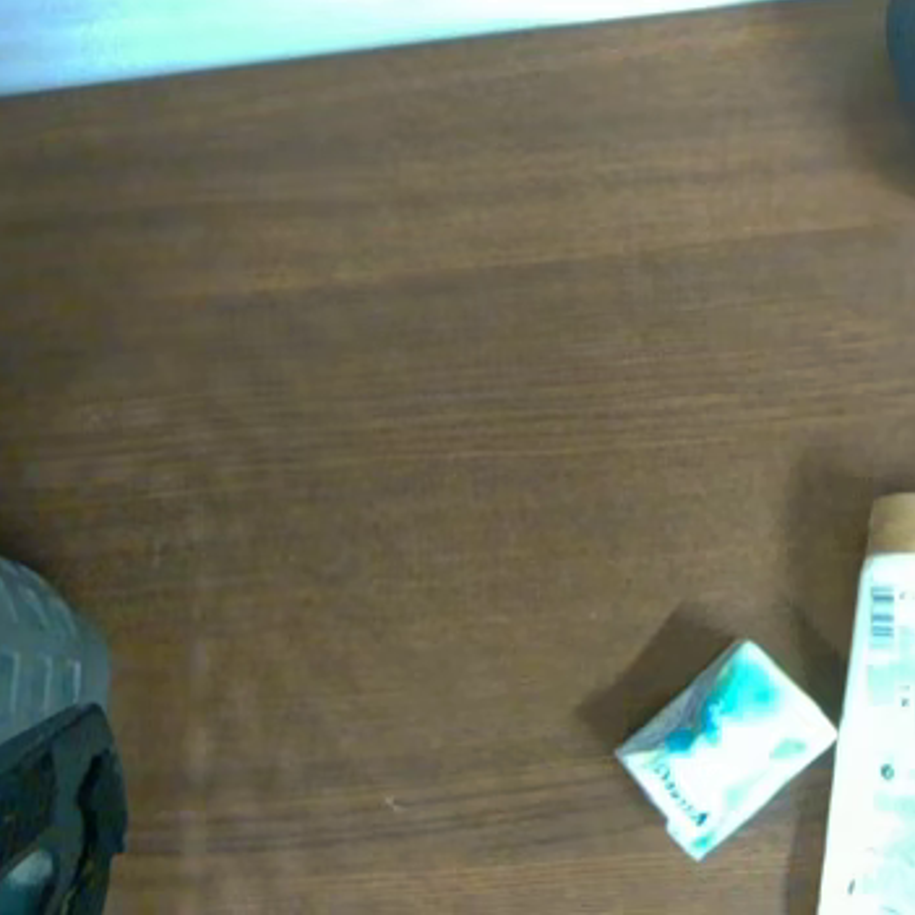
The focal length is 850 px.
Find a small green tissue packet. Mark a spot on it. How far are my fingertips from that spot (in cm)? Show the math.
Where the fingertips would meet: pixel (533, 748), depth ~ 9.5 cm
Small green tissue packet: pixel (739, 731), depth ~ 33.6 cm
Ahead = object depth - fingertip depth = 33.6 - 9.5 = 24.1 cm
Right of the fingertips ~ 7.9 cm
Down from the fingertips ~ 7.9 cm
Total distance = sqrt(ahead**2 + right**2 + down**2) = sqrt(24.1**2 + 7.9**2 + 7.9**2) = 26.6 cm
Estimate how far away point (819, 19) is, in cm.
47.4
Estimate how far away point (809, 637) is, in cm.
37.8
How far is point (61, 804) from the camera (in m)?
0.086
